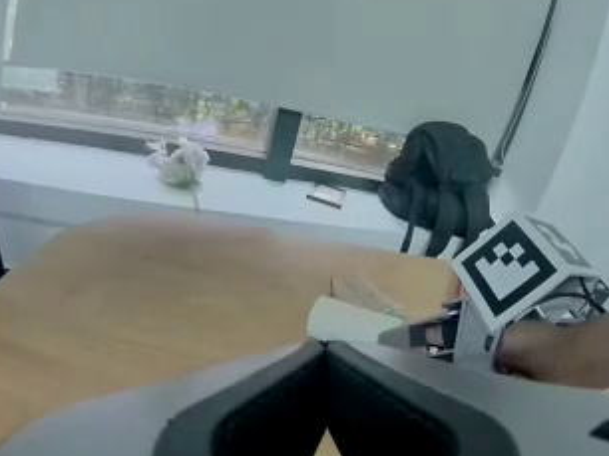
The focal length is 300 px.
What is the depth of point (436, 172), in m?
0.88
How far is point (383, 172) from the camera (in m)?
1.13
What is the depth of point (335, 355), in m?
0.09
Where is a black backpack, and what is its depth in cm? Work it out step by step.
Location: (438, 176)
Edge pixels: (416, 127), (456, 233)
Size in the image = √((456 - 416)² + (233 - 127)²) = 113 px
Real size ≈ 35.5 cm
Depth = focal length · real size / size in the image = 300 · 35.5 / 113 = 94.2 cm
